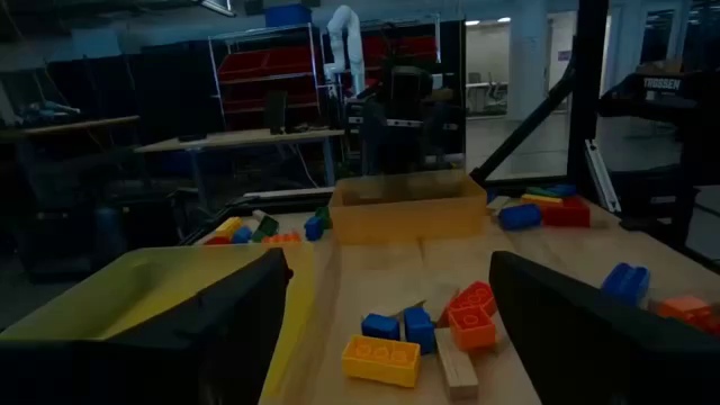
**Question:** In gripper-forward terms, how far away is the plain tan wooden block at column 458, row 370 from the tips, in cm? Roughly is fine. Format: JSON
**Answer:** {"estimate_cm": 14}

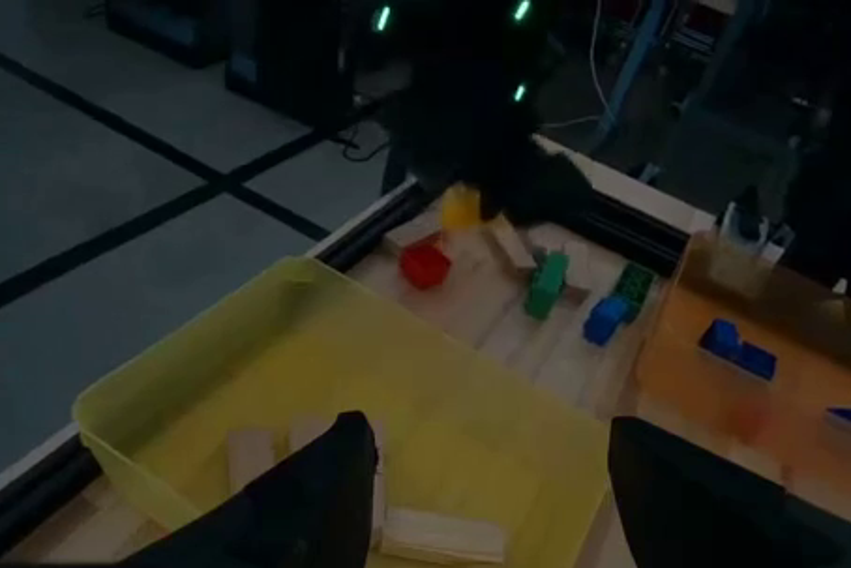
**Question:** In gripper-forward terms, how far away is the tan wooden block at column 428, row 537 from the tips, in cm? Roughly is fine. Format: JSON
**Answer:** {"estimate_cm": 19}

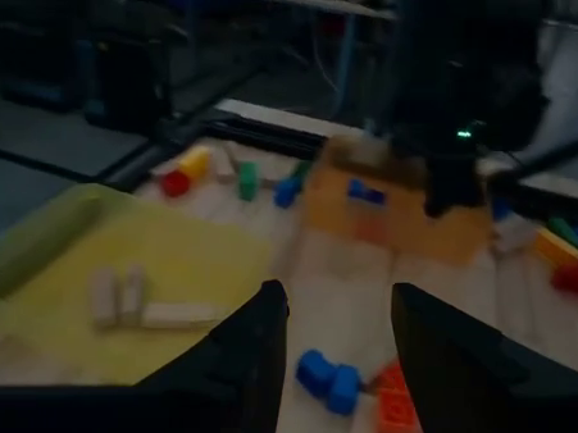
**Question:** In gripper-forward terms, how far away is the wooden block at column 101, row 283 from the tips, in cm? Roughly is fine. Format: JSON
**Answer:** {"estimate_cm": 29}

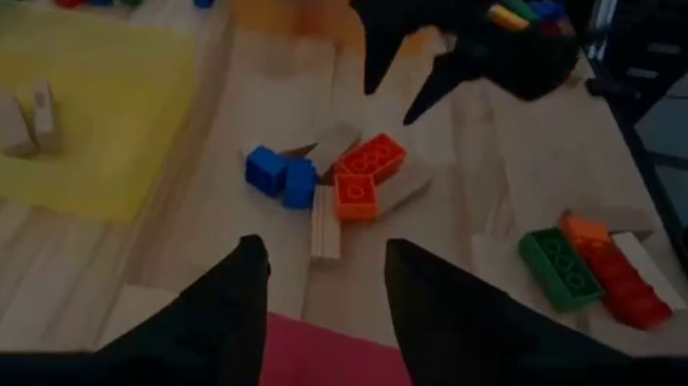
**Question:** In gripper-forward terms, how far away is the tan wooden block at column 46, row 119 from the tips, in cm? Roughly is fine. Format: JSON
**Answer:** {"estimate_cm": 30}

